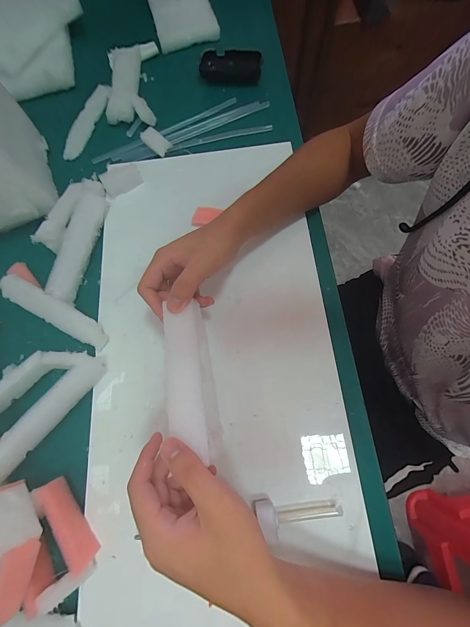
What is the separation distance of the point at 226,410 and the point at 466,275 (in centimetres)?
27.1

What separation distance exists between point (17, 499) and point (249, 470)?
0.748 feet

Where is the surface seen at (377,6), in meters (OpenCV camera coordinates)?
(0.418, -0.900, 0.771)

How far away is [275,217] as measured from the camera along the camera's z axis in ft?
1.108

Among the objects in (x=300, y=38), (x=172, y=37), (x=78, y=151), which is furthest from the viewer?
(x=300, y=38)

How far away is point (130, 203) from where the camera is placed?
430 mm

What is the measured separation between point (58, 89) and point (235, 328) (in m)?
0.591

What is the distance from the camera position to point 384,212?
1.236 metres

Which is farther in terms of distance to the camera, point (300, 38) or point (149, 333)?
point (300, 38)

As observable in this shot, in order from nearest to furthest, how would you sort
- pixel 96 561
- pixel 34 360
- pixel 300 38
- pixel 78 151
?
pixel 96 561 → pixel 34 360 → pixel 78 151 → pixel 300 38

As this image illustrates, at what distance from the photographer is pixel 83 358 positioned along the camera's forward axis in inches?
12.56

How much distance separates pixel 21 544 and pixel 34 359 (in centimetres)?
17.9

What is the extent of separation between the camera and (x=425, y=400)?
0.359 m

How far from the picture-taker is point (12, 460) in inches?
10.98

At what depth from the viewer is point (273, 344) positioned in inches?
13.16

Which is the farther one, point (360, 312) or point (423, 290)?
point (360, 312)

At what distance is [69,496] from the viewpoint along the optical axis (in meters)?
0.286

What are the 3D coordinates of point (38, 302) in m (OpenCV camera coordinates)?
(-0.257, -0.015, 0.345)

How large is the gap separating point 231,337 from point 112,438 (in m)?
0.183

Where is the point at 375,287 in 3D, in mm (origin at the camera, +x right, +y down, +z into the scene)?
(259, -47, 485)

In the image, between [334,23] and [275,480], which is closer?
[275,480]

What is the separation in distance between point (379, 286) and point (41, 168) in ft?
1.956

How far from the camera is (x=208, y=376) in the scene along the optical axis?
325 mm
